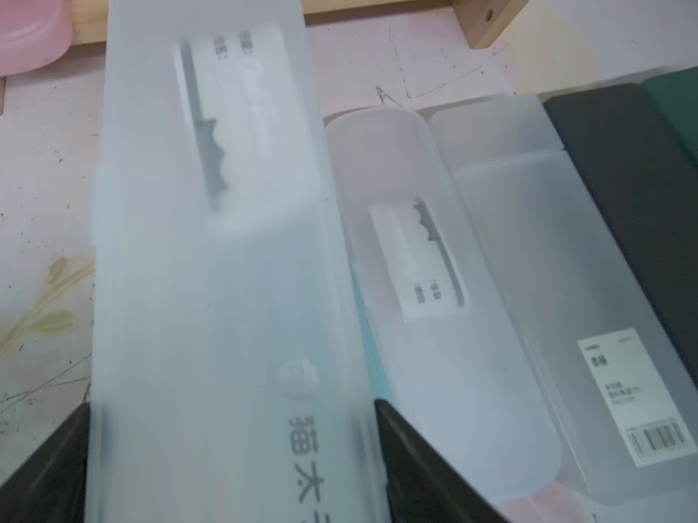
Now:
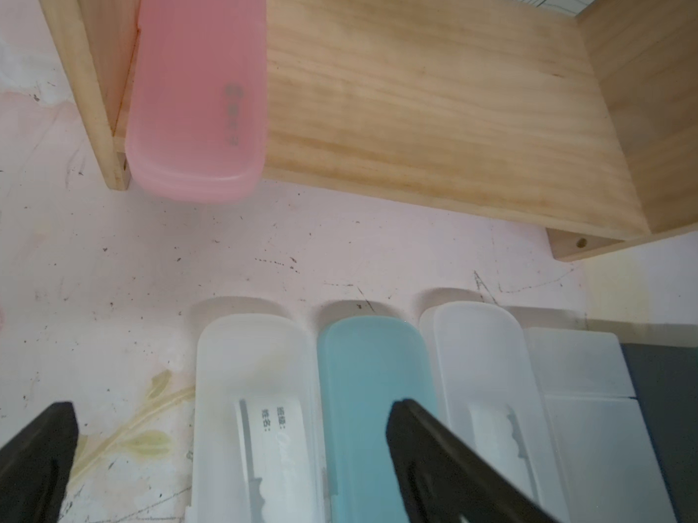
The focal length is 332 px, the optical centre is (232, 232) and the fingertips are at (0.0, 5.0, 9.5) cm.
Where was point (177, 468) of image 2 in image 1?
[83, 336]
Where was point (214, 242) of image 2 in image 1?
[93, 136]
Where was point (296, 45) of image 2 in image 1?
out of view
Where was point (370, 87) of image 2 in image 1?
out of view
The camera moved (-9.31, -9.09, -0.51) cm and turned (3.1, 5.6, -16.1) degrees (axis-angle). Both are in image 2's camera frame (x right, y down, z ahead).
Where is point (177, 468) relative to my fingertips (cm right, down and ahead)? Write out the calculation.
In image 1: (83, 336)
Lens distortion: small
Corrected for the turn = (83, 336) rotated by (-3.1, -5.6, 16.1) degrees = (12, 308)
Disparity in x = 12 − 177 = -165 px
Pixels from centre = 12 − 232 = -220 px
Depth = (focal length × move right − pixels from centre × move ahead) / disparity = (332 × (-9.31) − (-220) × (-0.51)) / (-165) = (-3090.92 − 112.2) / (-165) = -3203.12 / (-165) = 19.4 cm
Right of the camera ≈ -3.2 cm
Down from the camera ≈ 12.9 cm
Offset = (right, down, depth) − fingertips = (-3.2, 12.9, 19.4) − (0.0, 5.0, 9.5) = (-3.2, 7.9, 9.9) cm
Between the fingers? no
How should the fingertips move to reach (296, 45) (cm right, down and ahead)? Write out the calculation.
In image 1: out of view, so can't triangulate
Depth by eye ≈ 23.3 cm
Right of the camera ≈ 4.5 cm
Down from the camera ≈ -12.3 cm
Offset = (right, down, depth) − fingertips = (4.5, -12.3, 23.3) − (0.0, 5.0, 9.5) = (4.5, -17.3, 13.8) cm
Between the fingers? no
